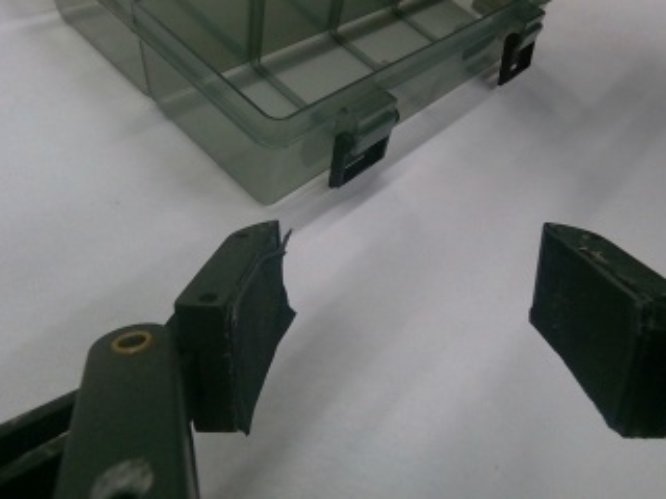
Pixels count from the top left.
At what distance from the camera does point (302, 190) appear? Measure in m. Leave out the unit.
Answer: 0.17
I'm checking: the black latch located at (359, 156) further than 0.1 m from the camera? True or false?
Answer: true
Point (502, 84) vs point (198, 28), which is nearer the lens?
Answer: point (198, 28)
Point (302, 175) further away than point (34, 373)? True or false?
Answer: true
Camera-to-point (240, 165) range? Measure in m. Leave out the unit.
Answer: 0.15
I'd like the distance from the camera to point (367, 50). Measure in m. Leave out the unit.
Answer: 0.22
